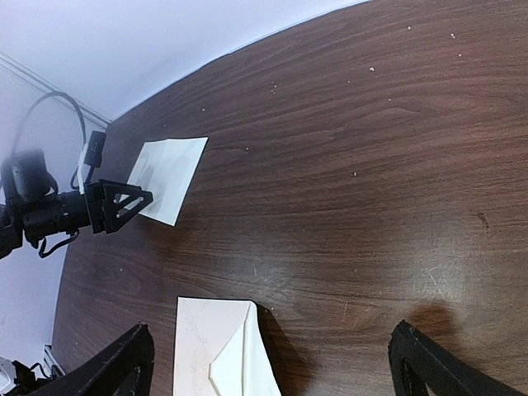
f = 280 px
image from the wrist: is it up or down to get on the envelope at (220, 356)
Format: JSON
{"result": "down"}
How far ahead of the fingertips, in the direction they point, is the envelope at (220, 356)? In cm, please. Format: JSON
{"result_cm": 10.5}
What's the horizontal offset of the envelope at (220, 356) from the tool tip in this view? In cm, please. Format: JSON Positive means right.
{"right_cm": -5.1}
